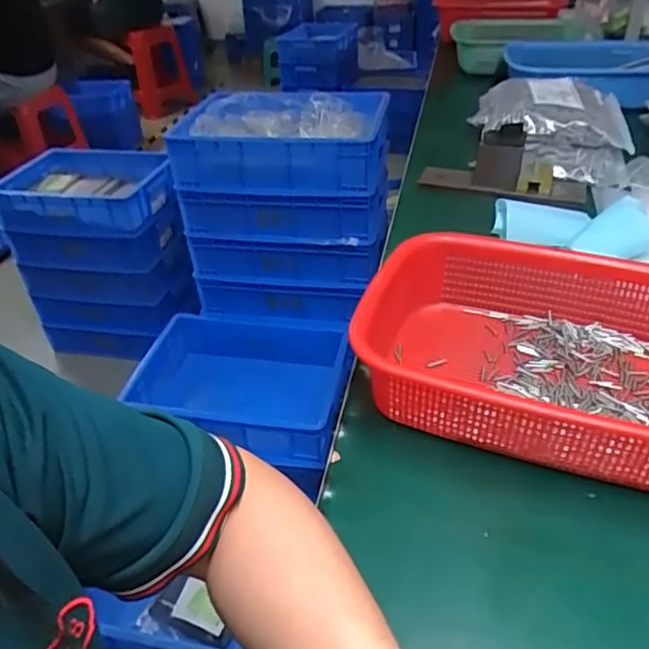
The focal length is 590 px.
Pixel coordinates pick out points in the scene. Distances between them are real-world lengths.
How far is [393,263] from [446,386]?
16.2cm

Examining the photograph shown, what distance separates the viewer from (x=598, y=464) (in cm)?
39.3

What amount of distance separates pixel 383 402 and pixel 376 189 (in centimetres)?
73.3

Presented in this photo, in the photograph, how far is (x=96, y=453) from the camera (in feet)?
0.903

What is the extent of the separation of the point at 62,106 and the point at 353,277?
201.3cm

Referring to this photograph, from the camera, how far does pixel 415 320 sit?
1.822 ft

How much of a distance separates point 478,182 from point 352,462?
52.0 cm

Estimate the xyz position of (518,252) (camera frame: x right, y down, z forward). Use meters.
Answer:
(0.174, -0.065, 0.530)

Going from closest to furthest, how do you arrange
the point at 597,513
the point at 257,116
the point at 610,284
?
the point at 597,513 → the point at 610,284 → the point at 257,116

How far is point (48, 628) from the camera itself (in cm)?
23.7

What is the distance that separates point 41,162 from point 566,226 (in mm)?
1449

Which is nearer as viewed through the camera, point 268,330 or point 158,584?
point 158,584

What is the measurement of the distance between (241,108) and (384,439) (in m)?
1.029

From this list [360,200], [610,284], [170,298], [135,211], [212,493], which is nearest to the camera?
[212,493]

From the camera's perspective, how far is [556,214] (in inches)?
26.60

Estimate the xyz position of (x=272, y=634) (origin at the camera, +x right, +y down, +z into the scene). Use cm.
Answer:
(-2.6, 15.4, 29.3)

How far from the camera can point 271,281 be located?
1257 mm

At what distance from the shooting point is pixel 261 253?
1.227 metres

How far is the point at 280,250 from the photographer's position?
121.2cm

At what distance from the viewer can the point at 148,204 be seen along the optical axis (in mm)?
1486

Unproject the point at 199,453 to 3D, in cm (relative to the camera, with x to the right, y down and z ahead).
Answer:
(-6.9, 7.1, 32.5)

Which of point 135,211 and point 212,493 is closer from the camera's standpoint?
point 212,493

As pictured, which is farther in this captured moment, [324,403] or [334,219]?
[324,403]
